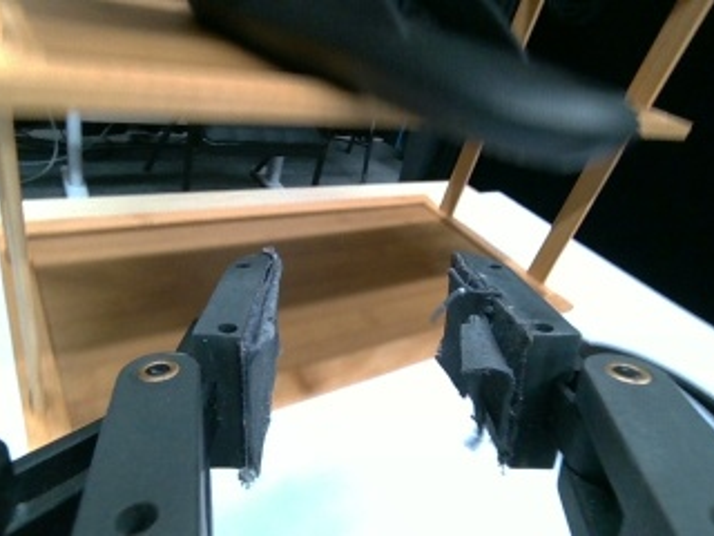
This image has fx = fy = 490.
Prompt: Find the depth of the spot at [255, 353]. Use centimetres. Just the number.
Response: 7.6

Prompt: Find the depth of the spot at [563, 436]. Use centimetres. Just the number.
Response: 7.7

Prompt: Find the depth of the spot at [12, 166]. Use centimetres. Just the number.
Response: 17.0

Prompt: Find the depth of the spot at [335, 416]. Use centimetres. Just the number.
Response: 30.4

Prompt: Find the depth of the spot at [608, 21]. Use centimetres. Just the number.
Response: 125.1

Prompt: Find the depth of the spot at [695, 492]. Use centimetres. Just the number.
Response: 5.2

